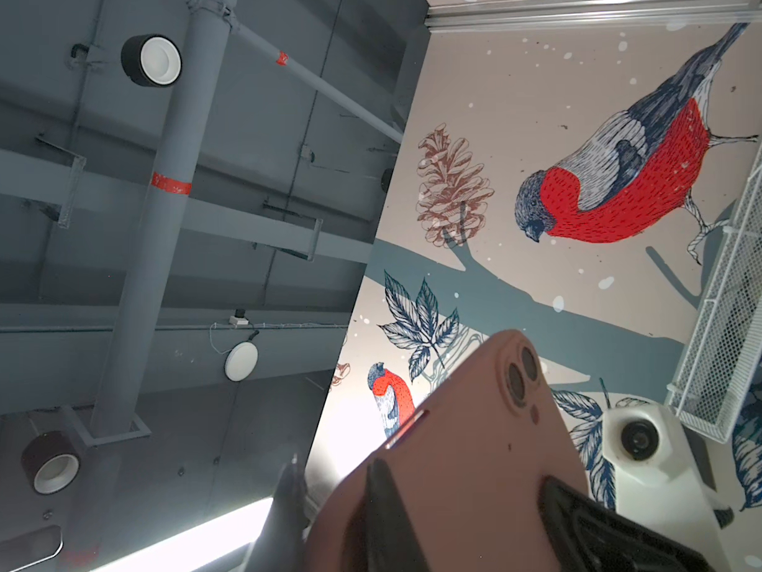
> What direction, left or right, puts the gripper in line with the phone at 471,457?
right
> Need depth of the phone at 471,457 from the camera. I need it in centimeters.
roughly 13.5 centimeters
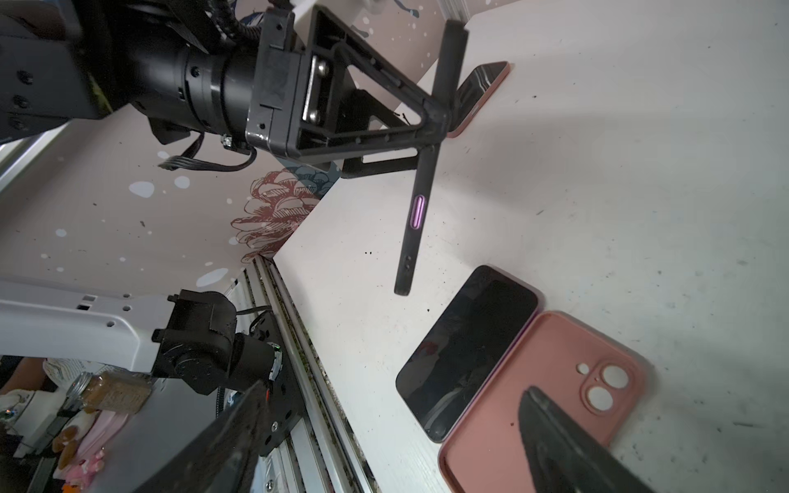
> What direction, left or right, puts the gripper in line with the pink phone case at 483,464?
right
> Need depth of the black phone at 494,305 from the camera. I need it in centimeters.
roughly 25.6 centimeters
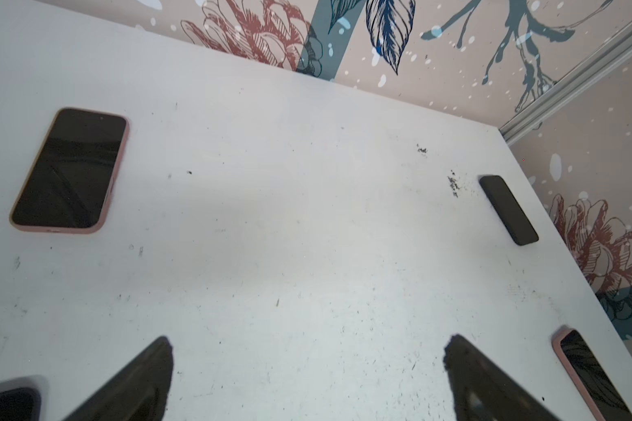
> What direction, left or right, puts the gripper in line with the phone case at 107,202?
left
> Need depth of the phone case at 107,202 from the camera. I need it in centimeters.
roughly 30.1 centimeters
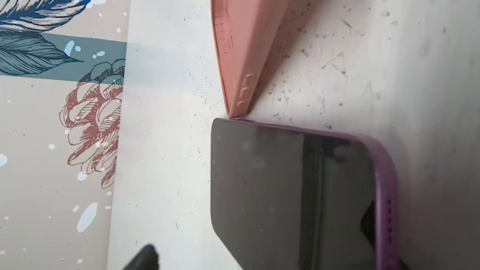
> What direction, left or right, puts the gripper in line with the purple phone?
right
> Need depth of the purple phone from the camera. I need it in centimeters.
roughly 12.2 centimeters
